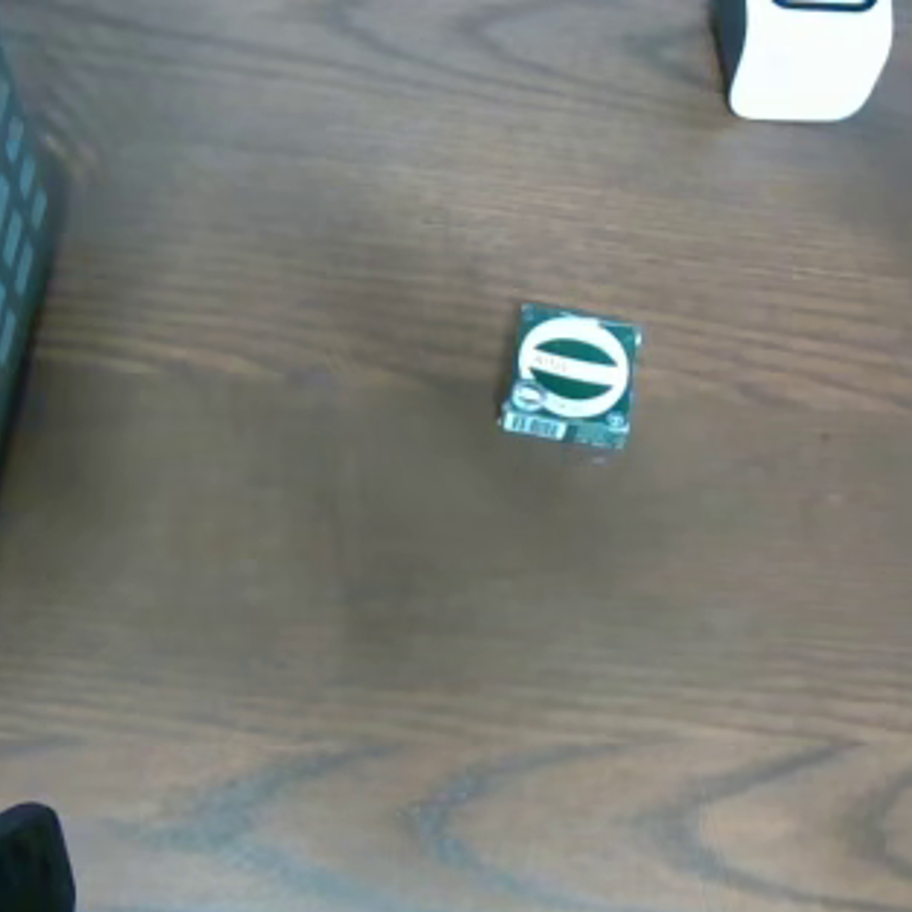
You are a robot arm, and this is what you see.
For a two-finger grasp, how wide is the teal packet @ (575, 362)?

6.2 centimetres

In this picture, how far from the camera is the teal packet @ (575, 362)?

48.3 centimetres

